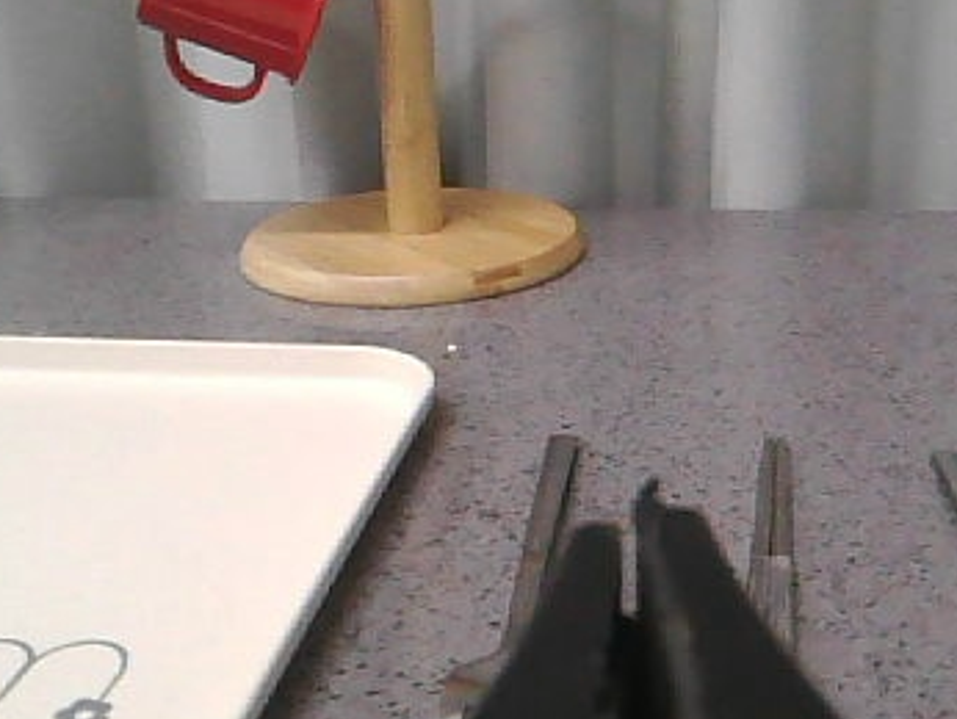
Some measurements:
In the direction the gripper is pointing, how far off is the tray at x=34, y=565?
=> 20.1 centimeters from the fingertips.
Is the fork at x=540, y=540 at a distance of less than 17 centimeters from the tips of the gripper fingers?
=> No
Exercise: find the lateral displacement from the fingertips to the tray at x=34, y=565.
=> Roughly 15.3 centimeters left for the tray at x=34, y=565.
